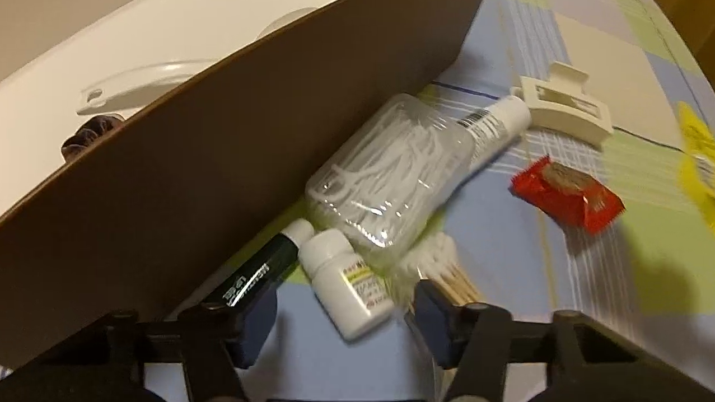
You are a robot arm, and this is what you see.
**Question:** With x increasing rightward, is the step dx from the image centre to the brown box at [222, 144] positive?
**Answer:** no

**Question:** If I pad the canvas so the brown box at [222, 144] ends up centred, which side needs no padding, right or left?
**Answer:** right

